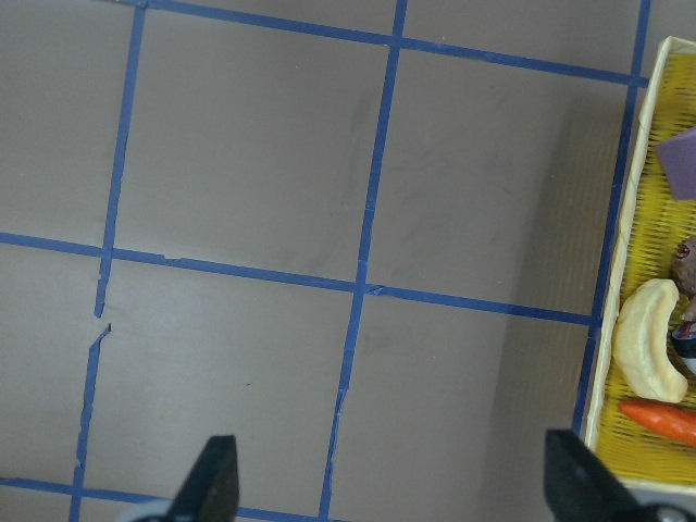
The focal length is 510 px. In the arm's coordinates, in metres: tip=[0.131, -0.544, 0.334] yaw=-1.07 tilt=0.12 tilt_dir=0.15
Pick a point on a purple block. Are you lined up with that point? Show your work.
Purple block: pixel (678, 151)
Going straight down, the gripper lands at: (352, 326)
Error right in the image ≈ 0.295 m
Error up in the image ≈ 0.156 m
Image right, in the arm's axes = (cos(yaw), sin(yaw)) = (cos(-1.07), sin(-1.07)) = (0.480, -0.877)
Image up, in the arm's axes = (-sin(yaw), cos(yaw)) = (0.877, 0.480)
Move = error right × image right + error up × image up = 0.295 × (0.480, -0.877) + 0.156 × (0.877, 0.480) = (0.278, -0.184) m
New position = tip + move = (0.131, -0.544) + (0.278, -0.184) = (0.409, -0.728) m
Distance to move = √(0.278² + (-0.184)²) = 0.333 m
Lined up (within 0.02 m)? 0.333 ≥ 0.02, so no
